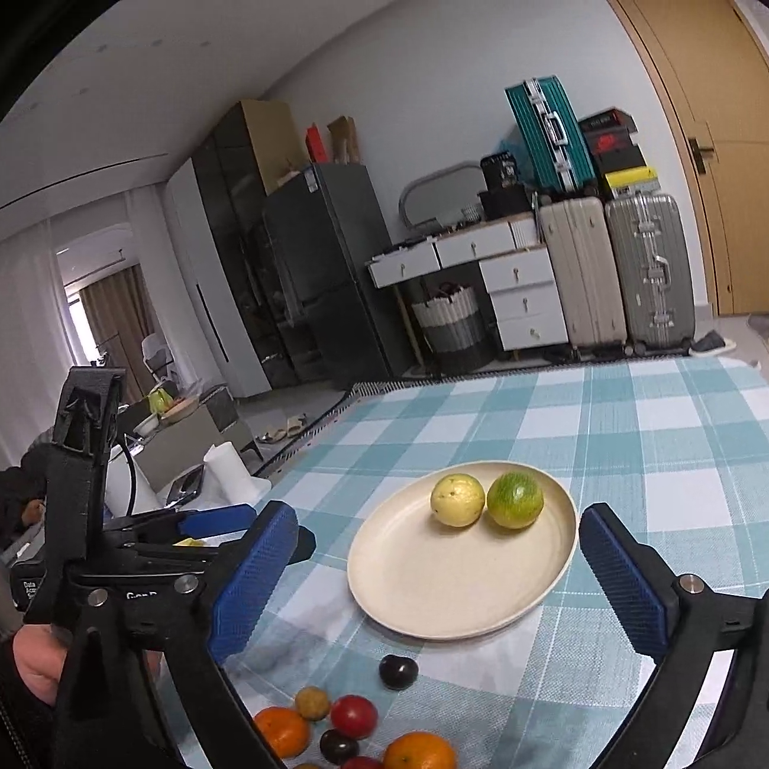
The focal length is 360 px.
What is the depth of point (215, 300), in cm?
258.9
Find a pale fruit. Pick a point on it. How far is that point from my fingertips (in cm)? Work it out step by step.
Where the fingertips would meet: pixel (442, 509), depth: about 12.9 cm
Pale fruit: pixel (456, 495), depth: about 30.2 cm
Ahead = object depth - fingertip depth = 30.2 - 12.9 = 17.3 cm
Right of the fingertips: about 1.3 cm
Down from the fingertips: about 3.6 cm
Total distance = sqrt(ahead^2 + right^2 + down^2) = sqrt(17.3^2 + 1.3^2 + 3.6^2) = 17.7 cm
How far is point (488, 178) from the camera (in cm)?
147.1
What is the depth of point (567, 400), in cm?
47.8
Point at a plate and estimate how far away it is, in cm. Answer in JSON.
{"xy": [429, 580], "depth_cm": 27.6}
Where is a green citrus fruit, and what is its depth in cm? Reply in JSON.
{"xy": [515, 497], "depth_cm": 27.8}
